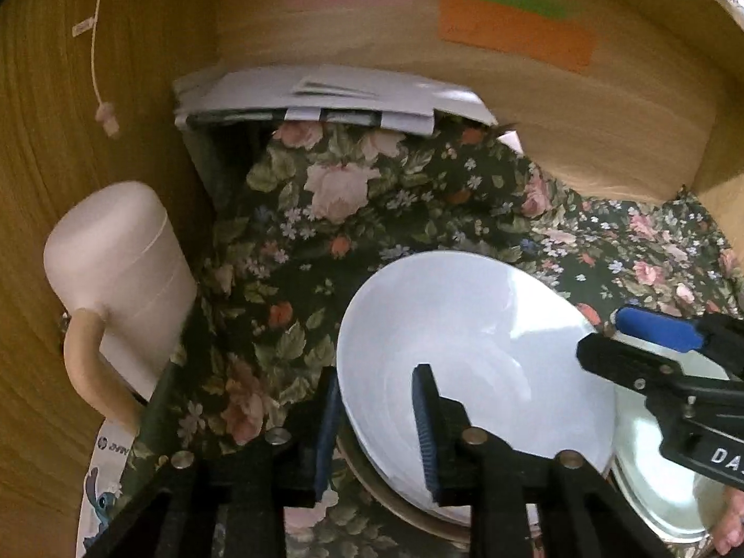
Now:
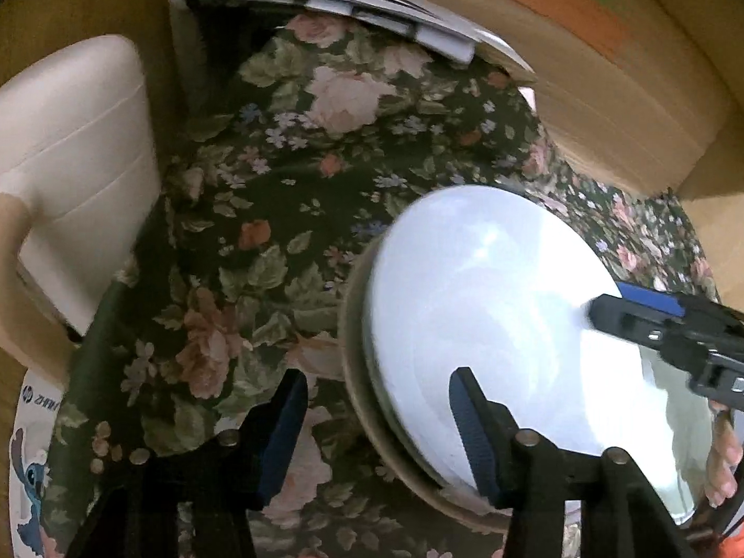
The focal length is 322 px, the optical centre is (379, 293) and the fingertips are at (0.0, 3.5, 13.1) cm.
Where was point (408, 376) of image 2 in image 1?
[383, 413]
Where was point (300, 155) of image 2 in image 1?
[312, 242]
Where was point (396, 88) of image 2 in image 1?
[379, 170]
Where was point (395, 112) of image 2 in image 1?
[384, 191]
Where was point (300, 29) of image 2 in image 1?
[286, 137]
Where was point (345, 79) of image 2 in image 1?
[334, 172]
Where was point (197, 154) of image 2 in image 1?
[226, 252]
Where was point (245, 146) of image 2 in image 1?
[265, 241]
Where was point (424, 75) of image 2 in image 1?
[400, 152]
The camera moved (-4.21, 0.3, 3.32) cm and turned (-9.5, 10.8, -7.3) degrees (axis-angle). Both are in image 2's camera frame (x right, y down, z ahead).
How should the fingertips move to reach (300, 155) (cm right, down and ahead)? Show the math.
Match in image 1: (312, 242)
Lens distortion: too large to triangulate
Depth ≈ 22.2 cm
Right of the camera ≈ -5.9 cm
Down from the camera ≈ -10.4 cm
From the fingertips = (right, down, depth) - fingertips = (-5.9, -10.4, 22.2) - (0.0, 3.5, 13.1) = (-5.9, -13.9, 9.1) cm
Between the fingers? no
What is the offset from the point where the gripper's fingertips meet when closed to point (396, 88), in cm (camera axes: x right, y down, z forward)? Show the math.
Match in image 1: (379, 170)
Lens distortion: large, but it has little effect on this depth
With the camera's turn undone = (379, 170) rotated by (9.5, -10.8, 7.3) degrees = (336, 99)
Disparity in x = 336 - 396 = -60 px
Pixels from centre = 336 - 379 = -43 px
Depth = (focal length * move right - pixels from centre * move ahead) / disparity = (322 * (-4.21) - (-43) * 3.32) / (-60) = (-1355.62 - (-142.76)) / (-60) = -1212.86 / (-60) = 20.2 cm
Right of the camera ≈ 1.2 cm
Down from the camera ≈ -15.1 cm
From the fingertips = (right, down, depth) - fingertips = (1.2, -15.1, 20.2) - (0.0, 3.5, 13.1) = (1.2, -18.6, 7.1) cm
Between the fingers? no
